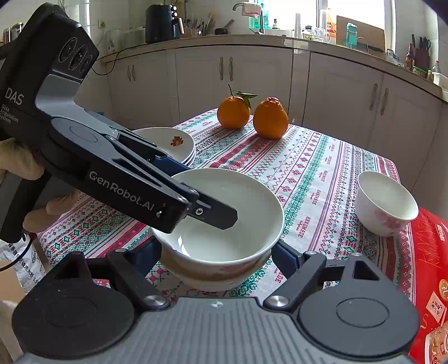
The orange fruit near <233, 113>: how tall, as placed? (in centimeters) 7.5
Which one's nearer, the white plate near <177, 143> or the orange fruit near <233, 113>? white plate
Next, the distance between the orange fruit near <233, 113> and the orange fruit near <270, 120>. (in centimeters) 9.3
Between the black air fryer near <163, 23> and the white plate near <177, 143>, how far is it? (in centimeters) 128.4
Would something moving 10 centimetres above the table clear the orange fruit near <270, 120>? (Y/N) Y
